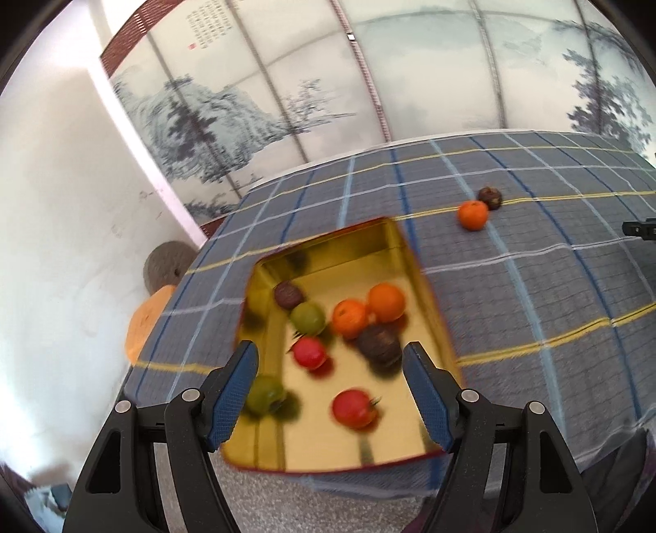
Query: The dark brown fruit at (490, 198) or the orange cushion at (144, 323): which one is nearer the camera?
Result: The dark brown fruit.
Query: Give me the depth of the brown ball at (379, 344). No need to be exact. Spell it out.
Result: Nineteen centimetres.
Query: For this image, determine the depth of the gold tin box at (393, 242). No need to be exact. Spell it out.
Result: Twenty-nine centimetres.
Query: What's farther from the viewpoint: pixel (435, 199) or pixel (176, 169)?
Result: Pixel (176, 169).
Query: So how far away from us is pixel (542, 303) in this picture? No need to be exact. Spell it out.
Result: Seventeen centimetres.
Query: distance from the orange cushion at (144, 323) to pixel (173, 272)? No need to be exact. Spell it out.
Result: Eighty-one centimetres.
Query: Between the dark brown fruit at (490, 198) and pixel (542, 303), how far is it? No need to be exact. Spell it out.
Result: Seventeen centimetres.
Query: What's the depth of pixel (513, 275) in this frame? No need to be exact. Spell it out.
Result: Twenty-one centimetres.
